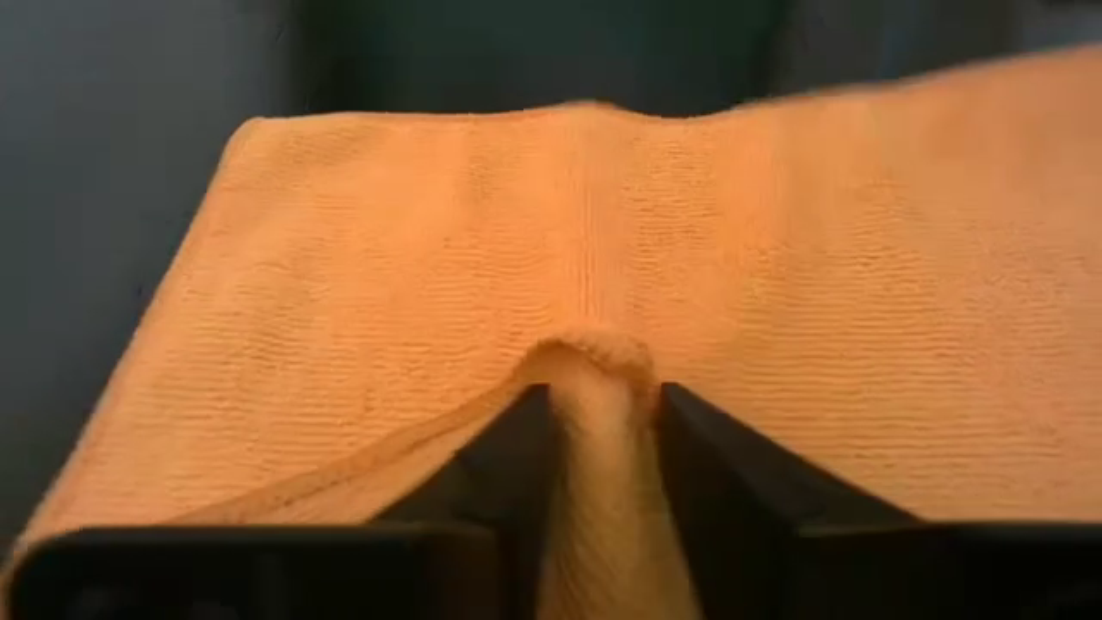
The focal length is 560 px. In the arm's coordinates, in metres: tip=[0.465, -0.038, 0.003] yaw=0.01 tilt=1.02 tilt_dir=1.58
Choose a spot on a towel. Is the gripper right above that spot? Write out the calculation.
Towel: pixel (817, 255)
Going straight down, the gripper lands at: (607, 412)
Error right in the image ≈ 0.050 m
Error up in the image ≈ 0.037 m
Image right, in the arm's axes = (cos(yaw), sin(yaw)) = (cos(0.01), sin(0.01)) = (1.000, 0.010)
Image up, in the arm's axes = (-sin(yaw), cos(yaw)) = (-0.010, 1.000)
Move = error right · image right + error up · image up = 0.050 · (1.000, 0.010) + 0.037 · (-0.010, 1.000) = (0.050, 0.037) m
New position = tip + move = (0.465, -0.038) + (0.050, 0.037) = (0.515, -0.001) m
Length of the move = √(0.050² + 0.037²) = 0.062 m
Lined up (within 0.02 m)? 0.062 ≥ 0.02, so no
